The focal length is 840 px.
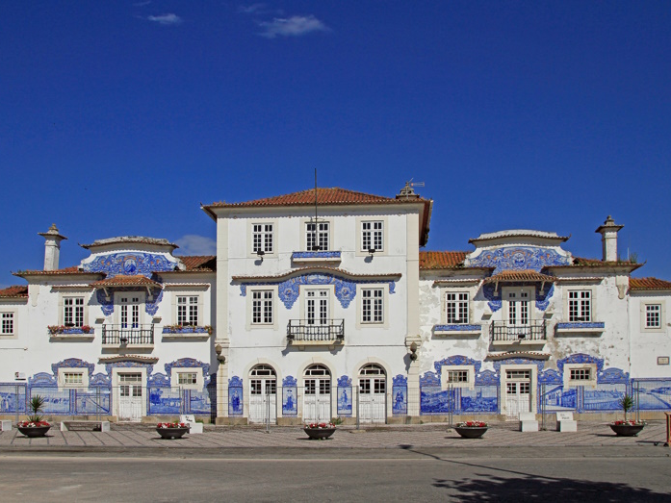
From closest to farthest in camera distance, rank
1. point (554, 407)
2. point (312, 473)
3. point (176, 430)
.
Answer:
point (312, 473), point (176, 430), point (554, 407)

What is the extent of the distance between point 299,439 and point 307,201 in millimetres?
10983

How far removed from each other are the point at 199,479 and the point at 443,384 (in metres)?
18.2

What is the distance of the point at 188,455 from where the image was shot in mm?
25482

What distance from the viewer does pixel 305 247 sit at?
36.7 m

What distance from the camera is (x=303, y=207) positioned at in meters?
36.8

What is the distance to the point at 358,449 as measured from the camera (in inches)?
1053

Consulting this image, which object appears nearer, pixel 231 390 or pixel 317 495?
pixel 317 495

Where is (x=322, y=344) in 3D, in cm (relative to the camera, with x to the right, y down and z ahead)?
(-58, 399, 3581)

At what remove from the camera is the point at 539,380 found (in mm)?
36255

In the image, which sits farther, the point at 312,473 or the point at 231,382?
the point at 231,382

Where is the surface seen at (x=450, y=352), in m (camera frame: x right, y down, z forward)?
(5.00, 4.41, 36.55)

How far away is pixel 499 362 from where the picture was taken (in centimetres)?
3637

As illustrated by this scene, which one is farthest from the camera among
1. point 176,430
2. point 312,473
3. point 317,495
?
point 176,430

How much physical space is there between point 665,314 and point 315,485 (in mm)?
23253

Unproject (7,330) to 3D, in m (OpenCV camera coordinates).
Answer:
(-15.20, 3.66, 38.72)

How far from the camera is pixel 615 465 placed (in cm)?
2197

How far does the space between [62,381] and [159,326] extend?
5.12 m

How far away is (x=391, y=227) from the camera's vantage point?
3660cm

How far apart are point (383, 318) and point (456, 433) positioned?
6.38 meters

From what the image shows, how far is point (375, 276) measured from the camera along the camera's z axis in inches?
1421

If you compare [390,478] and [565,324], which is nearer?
[390,478]

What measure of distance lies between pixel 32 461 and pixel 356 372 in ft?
50.0
